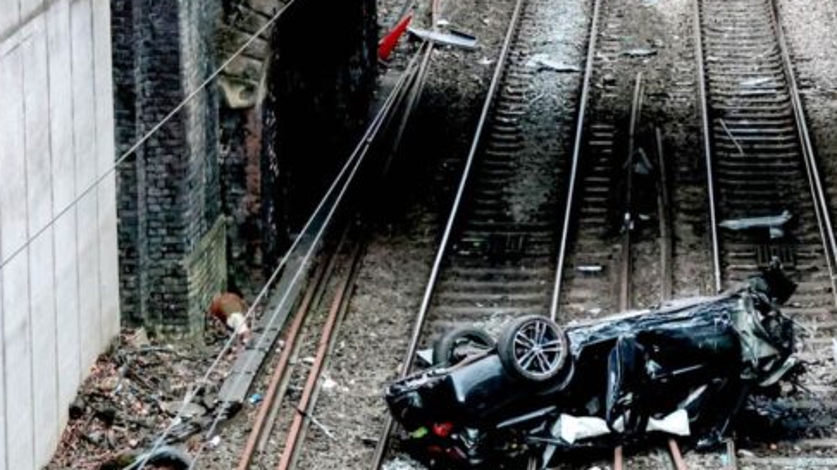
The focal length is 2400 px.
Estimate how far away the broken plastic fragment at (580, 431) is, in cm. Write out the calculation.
Opposite edges: (552, 428), (609, 433)
Physical size ≈ 36.3 cm
Size in pixels = √((609 − 552)² + (433 − 428)²) = 57 px
Distance = focal length × physical size ÷ size in pixels = 2400 × 36.3 ÷ 57 = 1528.4 cm
